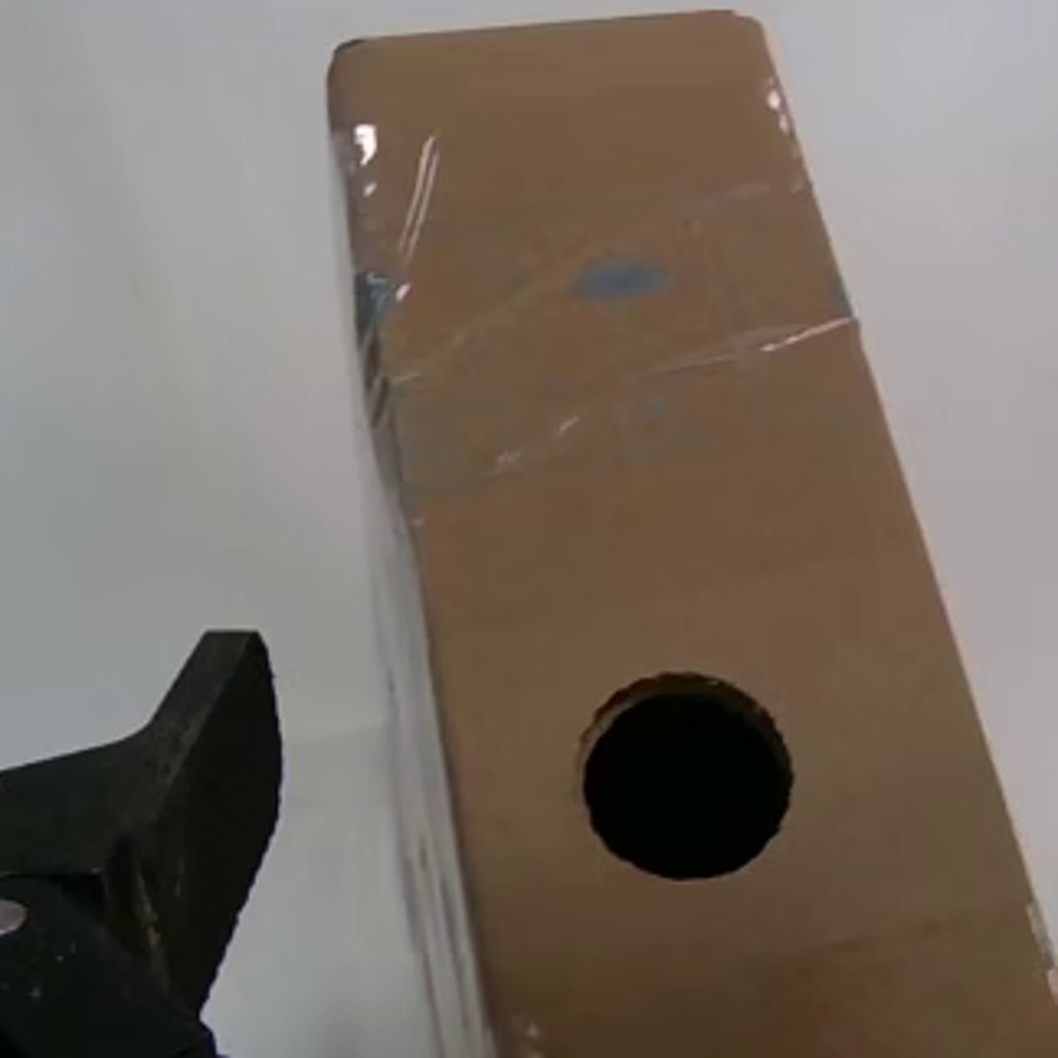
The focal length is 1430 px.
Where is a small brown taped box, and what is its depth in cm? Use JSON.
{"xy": [787, 1053], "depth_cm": 12.2}
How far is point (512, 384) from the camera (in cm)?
14.3
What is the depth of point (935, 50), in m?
0.425
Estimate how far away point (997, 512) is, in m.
0.367
